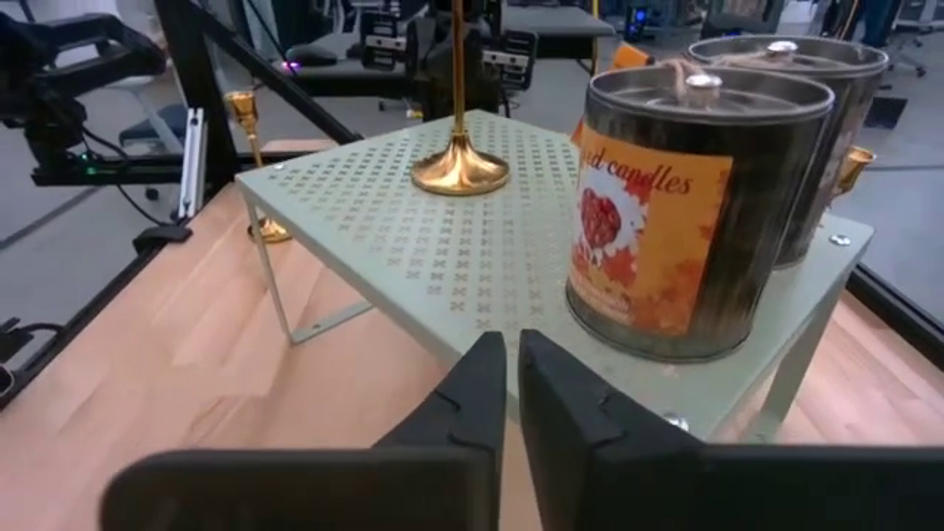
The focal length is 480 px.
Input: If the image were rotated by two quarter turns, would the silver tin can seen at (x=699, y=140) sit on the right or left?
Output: left
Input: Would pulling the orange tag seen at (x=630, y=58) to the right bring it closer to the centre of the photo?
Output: no
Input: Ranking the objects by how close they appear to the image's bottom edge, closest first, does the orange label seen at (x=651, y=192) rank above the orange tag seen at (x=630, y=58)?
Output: yes
